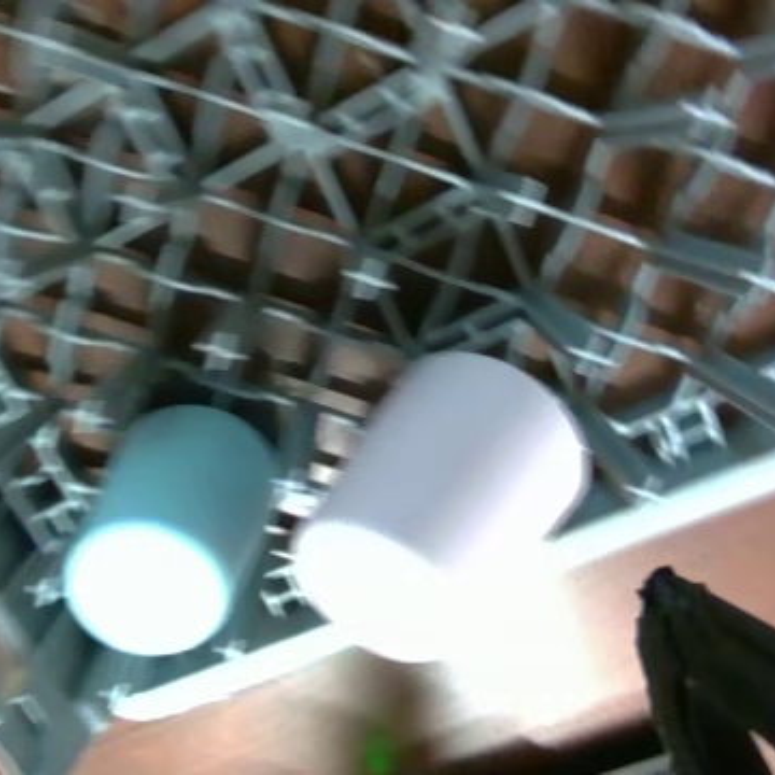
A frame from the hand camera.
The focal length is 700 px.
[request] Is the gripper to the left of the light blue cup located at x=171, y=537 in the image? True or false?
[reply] false
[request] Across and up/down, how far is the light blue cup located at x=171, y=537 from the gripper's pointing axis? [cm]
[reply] left 4.1 cm; down 7.3 cm
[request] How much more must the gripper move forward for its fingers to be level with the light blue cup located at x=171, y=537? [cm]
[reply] 12.0 cm
